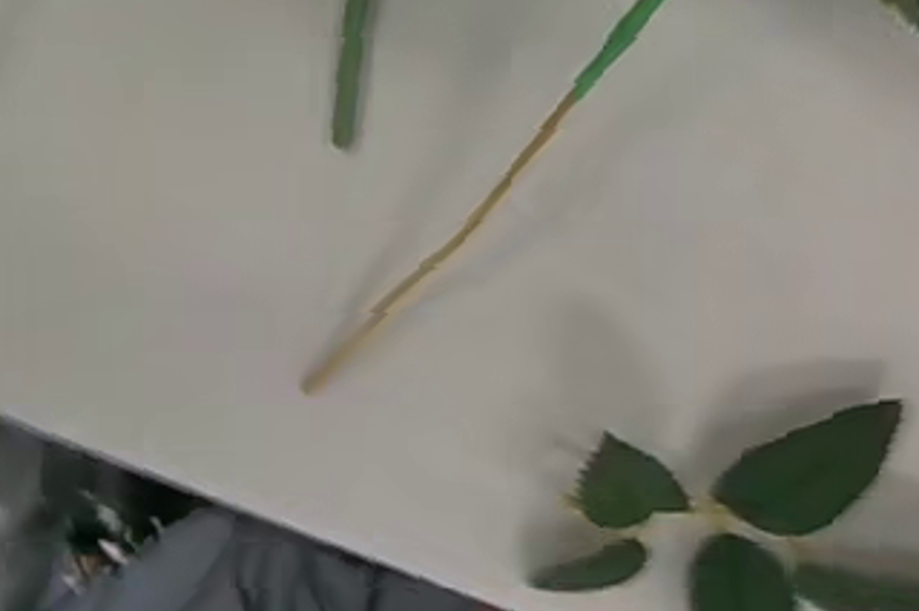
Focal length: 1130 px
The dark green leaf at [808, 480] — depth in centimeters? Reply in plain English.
Depth: 30.7 cm.
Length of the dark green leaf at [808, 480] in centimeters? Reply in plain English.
It comes to about 4.7 cm.
